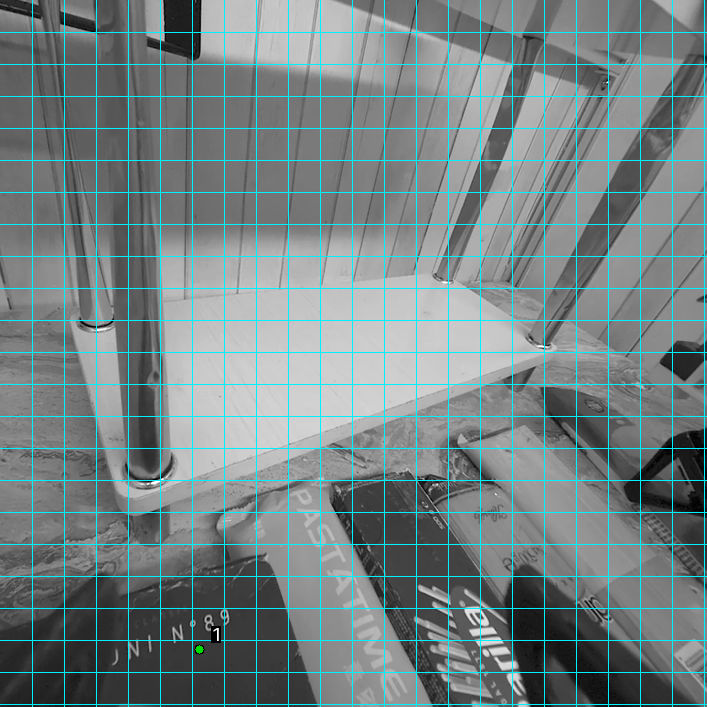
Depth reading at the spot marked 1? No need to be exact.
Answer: Roughly 0.18 m.
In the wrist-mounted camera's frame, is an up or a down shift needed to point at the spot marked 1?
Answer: Down.
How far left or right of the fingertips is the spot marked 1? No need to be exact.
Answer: 0.05 m to the left.
